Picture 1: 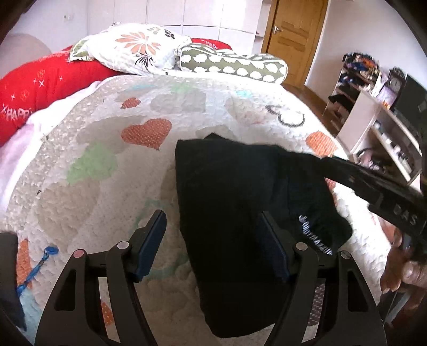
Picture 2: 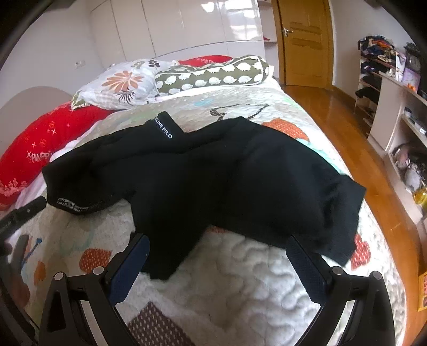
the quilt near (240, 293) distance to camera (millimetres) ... 115
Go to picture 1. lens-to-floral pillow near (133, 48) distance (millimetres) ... 390
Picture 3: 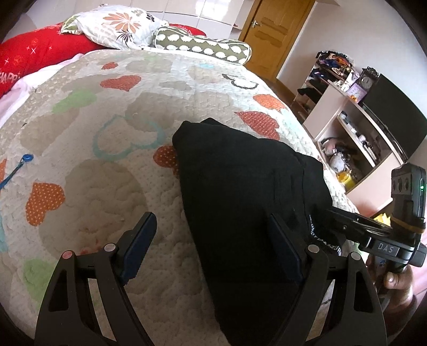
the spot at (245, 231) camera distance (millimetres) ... 109
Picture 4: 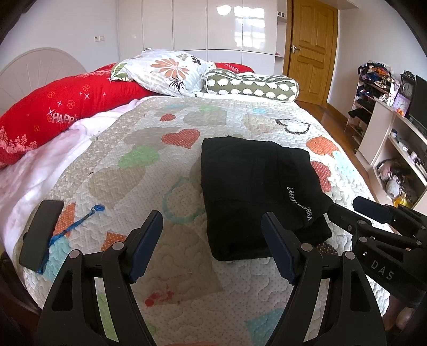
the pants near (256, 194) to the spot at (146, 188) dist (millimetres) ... 172
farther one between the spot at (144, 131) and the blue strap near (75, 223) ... spot at (144, 131)
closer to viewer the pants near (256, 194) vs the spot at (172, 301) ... spot at (172, 301)
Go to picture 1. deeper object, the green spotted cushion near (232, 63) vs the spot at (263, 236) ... green spotted cushion near (232, 63)
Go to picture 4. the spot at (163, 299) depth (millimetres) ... 134
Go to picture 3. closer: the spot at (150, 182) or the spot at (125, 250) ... spot at (125, 250)
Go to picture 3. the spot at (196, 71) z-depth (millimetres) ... 383
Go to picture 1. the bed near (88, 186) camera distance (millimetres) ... 178
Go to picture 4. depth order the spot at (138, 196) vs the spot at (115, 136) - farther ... spot at (115, 136)
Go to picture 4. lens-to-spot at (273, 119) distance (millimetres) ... 443
